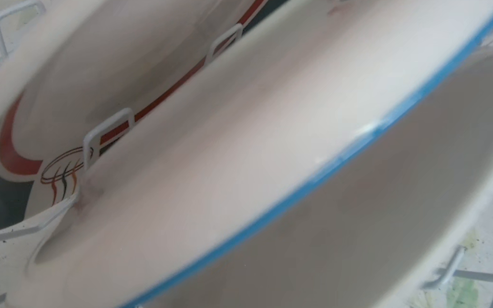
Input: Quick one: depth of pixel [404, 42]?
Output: 5 cm.
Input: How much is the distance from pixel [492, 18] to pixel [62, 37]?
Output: 7 cm.
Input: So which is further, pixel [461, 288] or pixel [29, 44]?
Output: Pixel [461, 288].
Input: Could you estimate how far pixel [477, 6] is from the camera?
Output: 6 cm.
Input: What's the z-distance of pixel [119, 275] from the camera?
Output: 5 cm.
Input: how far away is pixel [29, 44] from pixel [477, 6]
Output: 8 cm.
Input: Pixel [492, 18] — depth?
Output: 6 cm.
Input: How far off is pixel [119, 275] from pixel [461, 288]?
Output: 28 cm.
